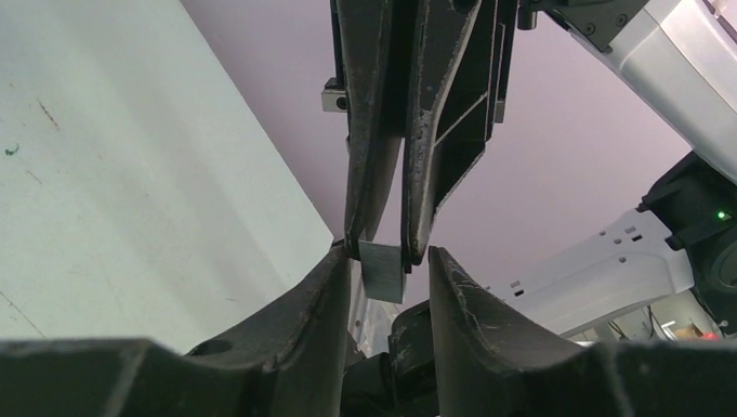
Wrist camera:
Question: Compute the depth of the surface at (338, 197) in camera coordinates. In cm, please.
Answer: approximately 72.7 cm

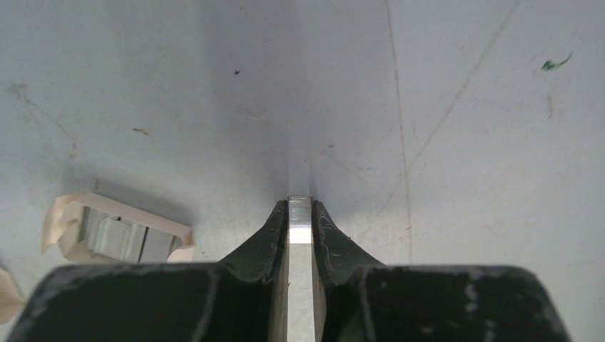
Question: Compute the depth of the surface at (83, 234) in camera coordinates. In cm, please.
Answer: approximately 15.5 cm

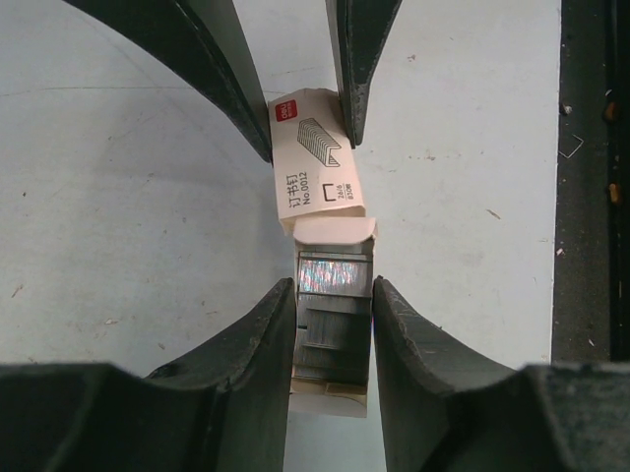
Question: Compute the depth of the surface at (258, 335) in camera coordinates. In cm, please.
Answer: approximately 9.2 cm

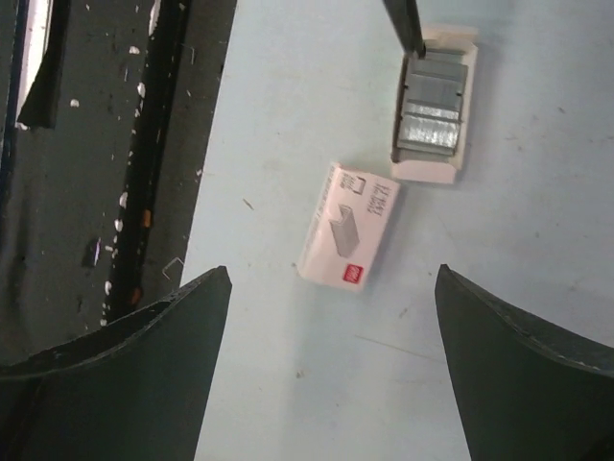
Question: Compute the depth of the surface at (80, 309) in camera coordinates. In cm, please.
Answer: approximately 22.2 cm

